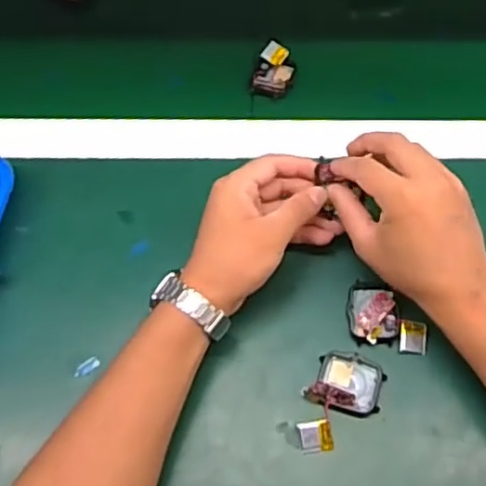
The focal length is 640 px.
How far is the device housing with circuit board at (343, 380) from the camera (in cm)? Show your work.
Opposite edges: (303, 390), (376, 411)
True size ≈ 5.4 cm
Size in pixels = √((376 − 303)² + (411 − 390)²) = 76 px
Distance from the camera = focal length × true size ÷ size in pixels = 640 × 5.4 ÷ 76 = 45.5 cm
